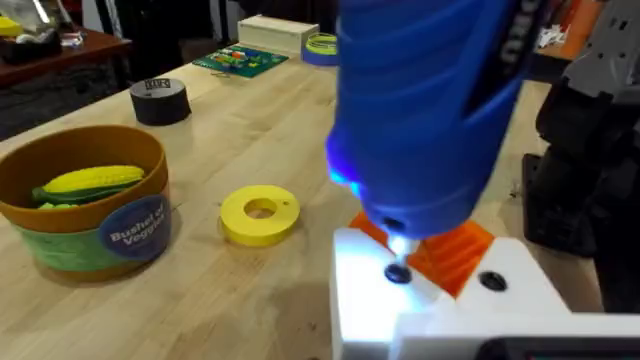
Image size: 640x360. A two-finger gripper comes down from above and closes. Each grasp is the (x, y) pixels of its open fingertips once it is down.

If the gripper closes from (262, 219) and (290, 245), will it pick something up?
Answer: Yes

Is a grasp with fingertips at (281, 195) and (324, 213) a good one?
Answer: No

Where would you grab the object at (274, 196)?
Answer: [[241, 252], [265, 216]]

